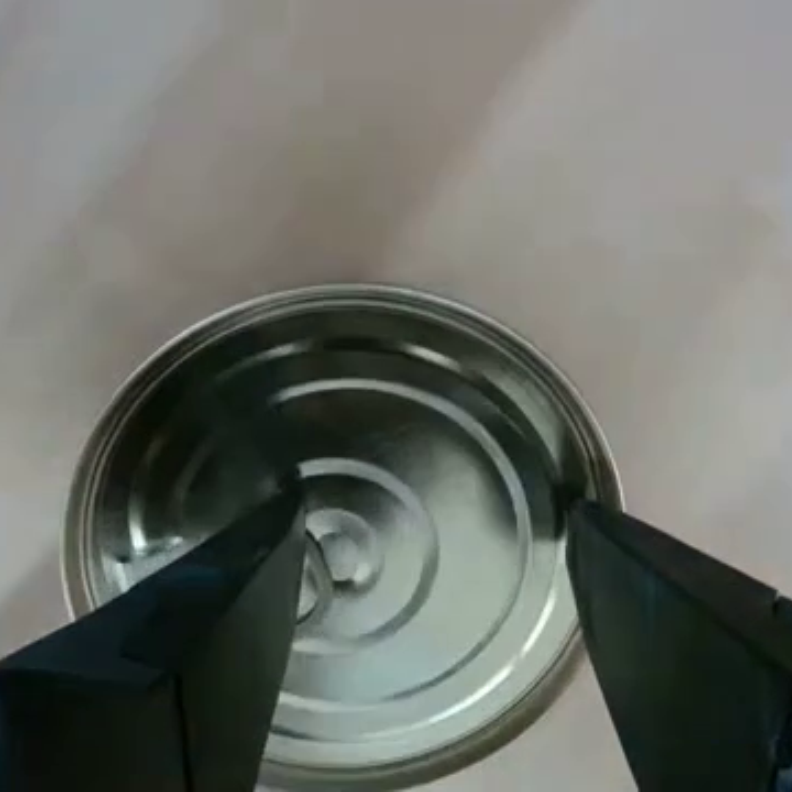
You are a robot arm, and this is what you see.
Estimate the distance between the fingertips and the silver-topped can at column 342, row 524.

About 17 mm.

